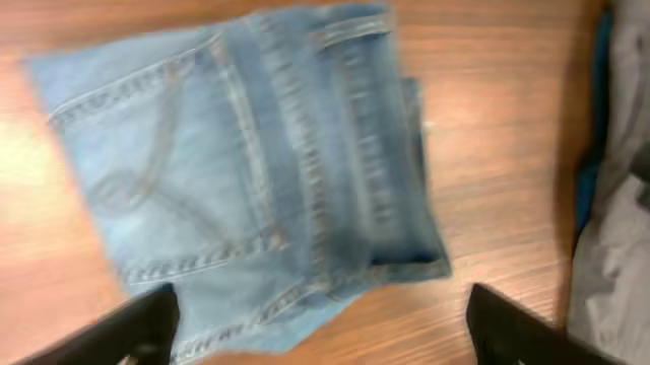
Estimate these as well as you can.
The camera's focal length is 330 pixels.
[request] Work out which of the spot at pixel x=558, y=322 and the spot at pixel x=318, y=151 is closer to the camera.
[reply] the spot at pixel x=318, y=151
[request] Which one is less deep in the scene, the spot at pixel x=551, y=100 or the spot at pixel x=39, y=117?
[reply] the spot at pixel x=39, y=117
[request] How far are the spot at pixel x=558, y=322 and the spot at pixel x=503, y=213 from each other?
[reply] around 18.2 cm
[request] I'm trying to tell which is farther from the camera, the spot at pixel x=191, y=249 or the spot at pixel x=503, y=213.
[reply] the spot at pixel x=503, y=213
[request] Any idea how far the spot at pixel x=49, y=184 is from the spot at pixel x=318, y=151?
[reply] around 19.3 cm
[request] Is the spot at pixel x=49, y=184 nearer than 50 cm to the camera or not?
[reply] yes
